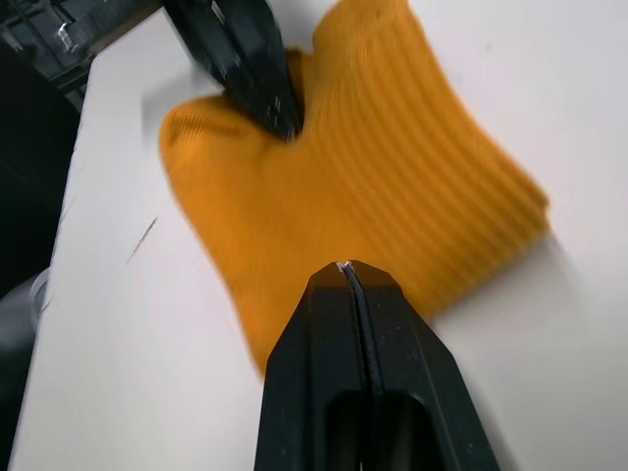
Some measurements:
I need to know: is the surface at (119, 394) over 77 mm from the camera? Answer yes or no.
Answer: yes
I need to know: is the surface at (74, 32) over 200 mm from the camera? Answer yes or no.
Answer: no
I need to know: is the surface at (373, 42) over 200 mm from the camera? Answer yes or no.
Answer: no
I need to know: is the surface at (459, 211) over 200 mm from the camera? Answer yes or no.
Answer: no
